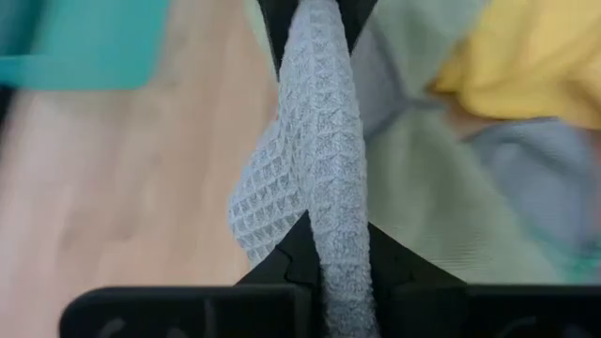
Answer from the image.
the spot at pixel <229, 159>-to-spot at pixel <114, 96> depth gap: 4.3 cm
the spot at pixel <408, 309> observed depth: 5.2 cm
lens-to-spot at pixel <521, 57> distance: 20.3 cm
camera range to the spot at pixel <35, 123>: 31.4 cm
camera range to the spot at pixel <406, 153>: 19.8 cm
